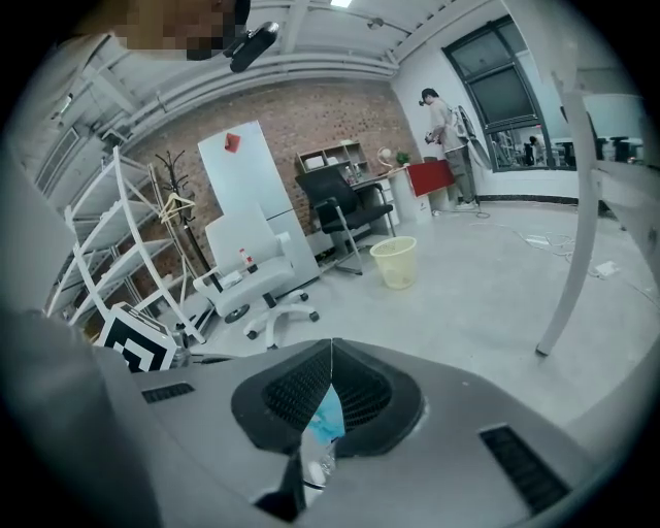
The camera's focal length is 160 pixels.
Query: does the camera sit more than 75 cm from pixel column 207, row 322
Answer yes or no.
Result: Yes.
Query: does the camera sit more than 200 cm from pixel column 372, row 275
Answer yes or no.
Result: No.
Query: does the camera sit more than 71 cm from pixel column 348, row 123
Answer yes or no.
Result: Yes.
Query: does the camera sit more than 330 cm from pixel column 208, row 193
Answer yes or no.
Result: No.
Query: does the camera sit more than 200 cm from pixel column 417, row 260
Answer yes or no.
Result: No.
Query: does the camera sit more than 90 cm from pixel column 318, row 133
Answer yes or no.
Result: Yes.
